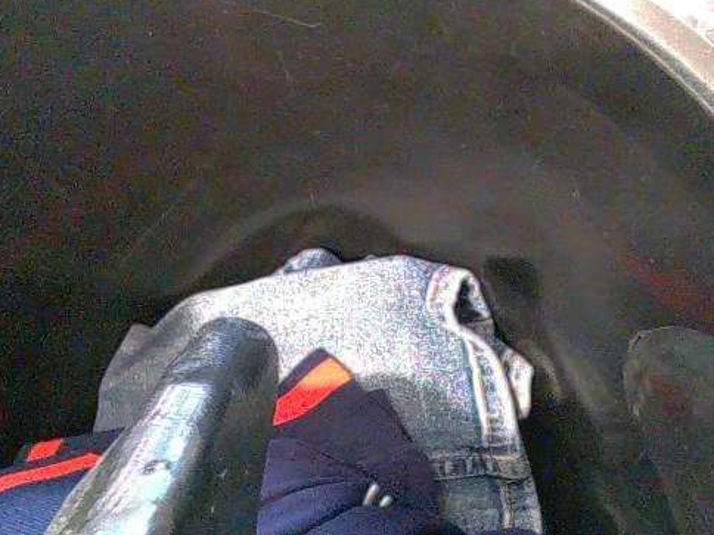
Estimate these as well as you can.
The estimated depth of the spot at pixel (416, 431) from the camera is 0.252 meters.
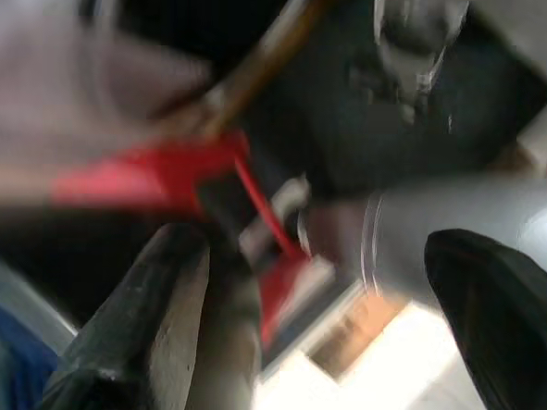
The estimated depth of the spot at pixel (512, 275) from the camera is 0.068 meters.
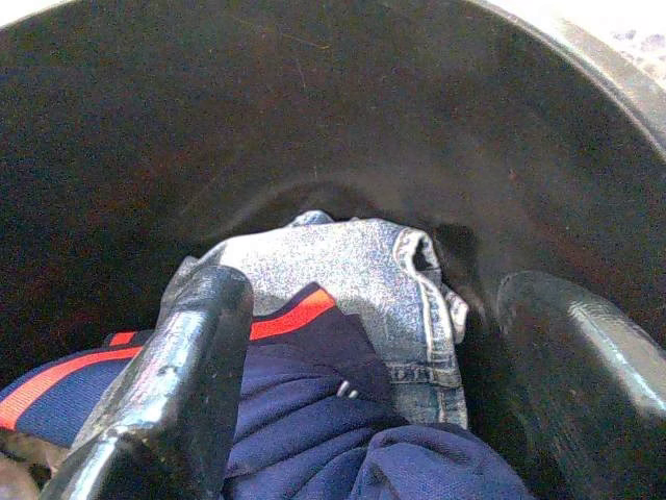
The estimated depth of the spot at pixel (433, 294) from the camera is 0.240 meters.
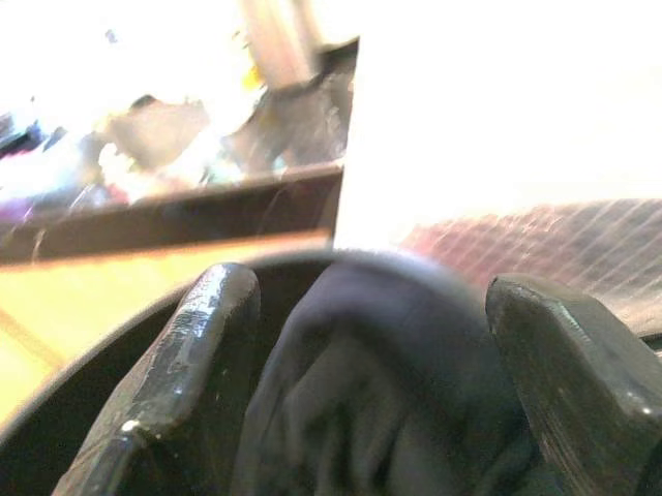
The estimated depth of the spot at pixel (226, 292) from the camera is 0.078 meters.
